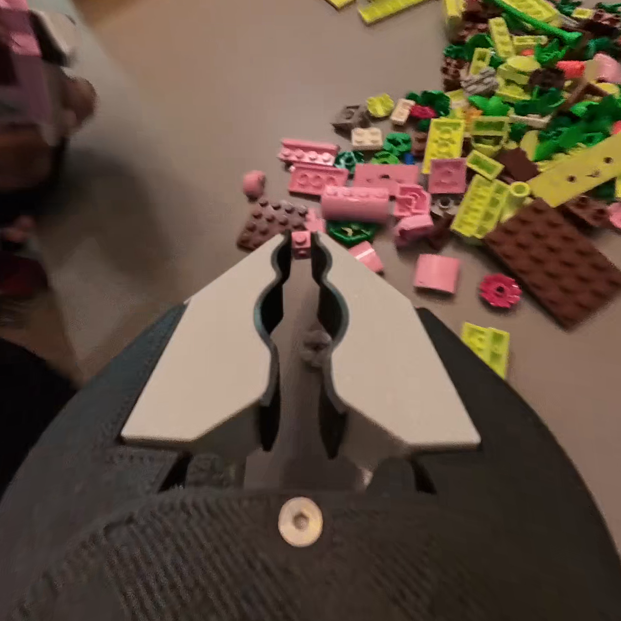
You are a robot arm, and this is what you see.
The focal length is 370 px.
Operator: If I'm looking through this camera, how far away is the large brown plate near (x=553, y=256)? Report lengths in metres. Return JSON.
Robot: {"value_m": 0.152}
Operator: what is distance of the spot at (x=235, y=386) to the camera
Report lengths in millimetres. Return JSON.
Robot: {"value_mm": 75}
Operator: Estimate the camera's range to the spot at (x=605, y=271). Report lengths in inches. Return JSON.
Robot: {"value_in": 5.8}
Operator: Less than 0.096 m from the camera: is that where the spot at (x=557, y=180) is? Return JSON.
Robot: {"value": false}
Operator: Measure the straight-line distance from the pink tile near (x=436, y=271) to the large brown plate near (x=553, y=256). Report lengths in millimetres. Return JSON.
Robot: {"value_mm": 46}
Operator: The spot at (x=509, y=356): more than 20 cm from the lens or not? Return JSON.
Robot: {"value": false}
